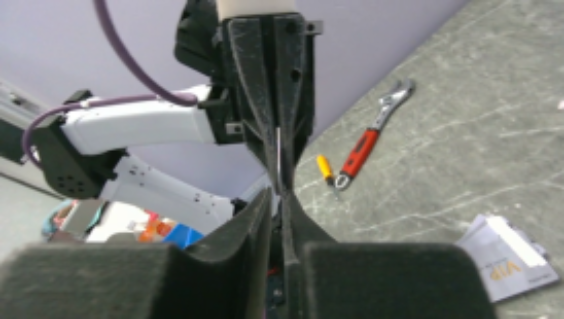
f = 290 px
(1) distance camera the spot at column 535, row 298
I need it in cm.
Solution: Roughly 26.7 cm
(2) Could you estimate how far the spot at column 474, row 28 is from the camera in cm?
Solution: Roughly 51.2 cm
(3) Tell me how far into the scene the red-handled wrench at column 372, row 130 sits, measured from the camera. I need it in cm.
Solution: Roughly 55.4 cm
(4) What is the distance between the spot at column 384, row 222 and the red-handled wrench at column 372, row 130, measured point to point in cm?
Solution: Roughly 19.1 cm
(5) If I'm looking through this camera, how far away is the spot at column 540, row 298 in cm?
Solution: Roughly 26.5 cm
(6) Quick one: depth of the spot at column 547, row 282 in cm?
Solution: Roughly 26.0 cm
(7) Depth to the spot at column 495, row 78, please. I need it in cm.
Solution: Roughly 42.5 cm
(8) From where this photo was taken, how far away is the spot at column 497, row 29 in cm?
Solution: Roughly 47.0 cm
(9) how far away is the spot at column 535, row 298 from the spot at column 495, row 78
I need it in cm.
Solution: Roughly 30.6 cm
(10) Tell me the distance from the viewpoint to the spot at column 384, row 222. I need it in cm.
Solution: Roughly 43.9 cm
